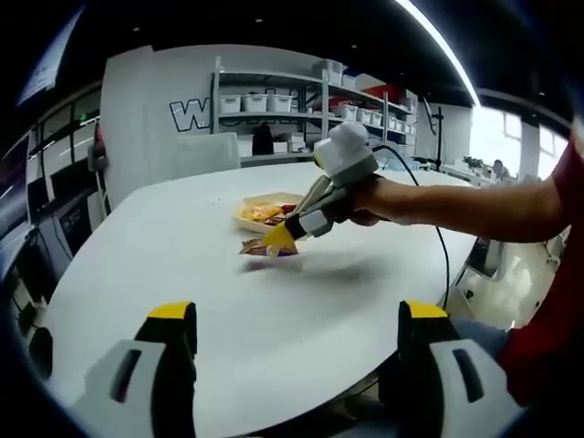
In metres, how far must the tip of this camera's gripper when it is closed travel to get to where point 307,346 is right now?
0.096

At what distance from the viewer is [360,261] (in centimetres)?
31.0

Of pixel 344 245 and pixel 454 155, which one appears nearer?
pixel 344 245

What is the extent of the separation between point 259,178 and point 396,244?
2.310 feet

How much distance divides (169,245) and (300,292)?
0.299m

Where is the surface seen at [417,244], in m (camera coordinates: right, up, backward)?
(0.253, -0.051, -0.352)

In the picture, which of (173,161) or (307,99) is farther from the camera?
(307,99)

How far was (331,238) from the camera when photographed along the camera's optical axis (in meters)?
0.382

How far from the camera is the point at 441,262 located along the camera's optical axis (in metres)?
0.289

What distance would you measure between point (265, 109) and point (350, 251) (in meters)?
2.280

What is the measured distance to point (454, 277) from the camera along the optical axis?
0.245 metres

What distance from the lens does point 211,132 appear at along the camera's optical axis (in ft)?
7.244

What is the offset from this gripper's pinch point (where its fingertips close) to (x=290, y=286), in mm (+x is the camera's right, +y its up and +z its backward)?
(-8, -43, -135)

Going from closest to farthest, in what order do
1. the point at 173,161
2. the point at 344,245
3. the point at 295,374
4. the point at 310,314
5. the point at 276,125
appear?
1. the point at 295,374
2. the point at 310,314
3. the point at 344,245
4. the point at 173,161
5. the point at 276,125

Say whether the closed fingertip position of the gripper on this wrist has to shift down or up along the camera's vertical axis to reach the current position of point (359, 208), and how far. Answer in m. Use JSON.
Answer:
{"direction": "up", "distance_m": 0.065}

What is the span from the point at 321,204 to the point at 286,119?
281.0 cm

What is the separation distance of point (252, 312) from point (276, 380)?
9.6 centimetres

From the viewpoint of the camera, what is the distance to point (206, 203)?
0.569 m

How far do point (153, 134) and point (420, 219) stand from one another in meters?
2.797

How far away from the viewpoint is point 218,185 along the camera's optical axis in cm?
78.4

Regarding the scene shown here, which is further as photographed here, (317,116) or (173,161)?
(317,116)

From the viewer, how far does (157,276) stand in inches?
9.89

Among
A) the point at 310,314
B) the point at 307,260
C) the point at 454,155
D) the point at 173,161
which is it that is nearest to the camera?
the point at 310,314

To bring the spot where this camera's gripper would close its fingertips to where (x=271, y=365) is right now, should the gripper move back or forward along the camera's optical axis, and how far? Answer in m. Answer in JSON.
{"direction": "forward", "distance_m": 0.025}

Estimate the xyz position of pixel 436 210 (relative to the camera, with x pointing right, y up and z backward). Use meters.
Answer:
(0.174, 0.012, -0.197)

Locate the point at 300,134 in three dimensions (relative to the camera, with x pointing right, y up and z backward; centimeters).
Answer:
(3.1, 123.3, -258.7)

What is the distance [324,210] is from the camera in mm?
228
